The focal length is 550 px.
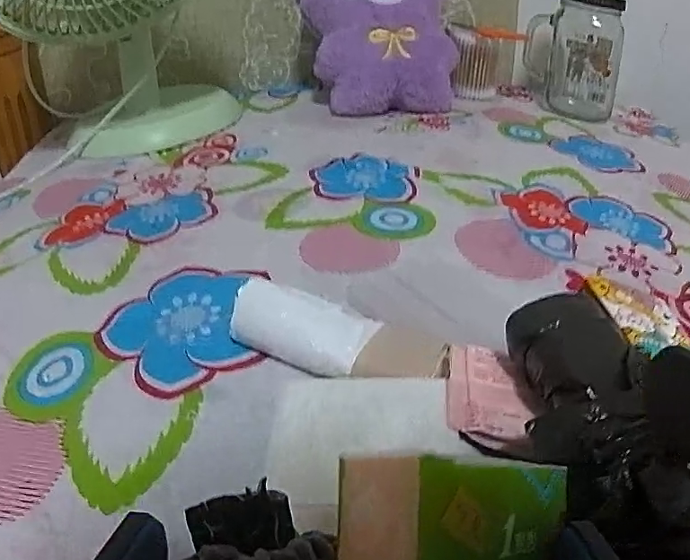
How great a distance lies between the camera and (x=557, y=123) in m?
0.516

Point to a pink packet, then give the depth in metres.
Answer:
[481,386], 0.172 metres

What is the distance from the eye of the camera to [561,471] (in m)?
0.111

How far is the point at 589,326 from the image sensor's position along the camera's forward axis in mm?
166

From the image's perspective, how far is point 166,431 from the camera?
19.4 centimetres

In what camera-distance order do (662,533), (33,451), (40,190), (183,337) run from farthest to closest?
(40,190) > (183,337) > (33,451) > (662,533)

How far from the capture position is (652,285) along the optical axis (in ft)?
0.894

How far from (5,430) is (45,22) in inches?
12.48

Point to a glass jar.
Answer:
(584, 49)

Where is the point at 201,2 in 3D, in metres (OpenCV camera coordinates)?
(-0.159, -0.318, 0.554)

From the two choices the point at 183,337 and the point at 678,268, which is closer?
the point at 183,337

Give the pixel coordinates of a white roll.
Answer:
[301,332]

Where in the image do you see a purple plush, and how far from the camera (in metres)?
(382, 31), 0.482 metres

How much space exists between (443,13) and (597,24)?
0.187 m

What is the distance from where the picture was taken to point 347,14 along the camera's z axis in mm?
486

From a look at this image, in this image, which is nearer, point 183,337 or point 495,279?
point 183,337

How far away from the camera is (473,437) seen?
0.155 m

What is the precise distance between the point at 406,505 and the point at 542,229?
27.0cm

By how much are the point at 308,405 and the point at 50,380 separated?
0.126 m

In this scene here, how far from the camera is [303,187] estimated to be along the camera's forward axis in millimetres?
371

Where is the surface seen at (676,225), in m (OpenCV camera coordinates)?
(0.229, -0.046, 0.337)

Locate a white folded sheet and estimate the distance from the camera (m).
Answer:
(350,431), 0.162 m
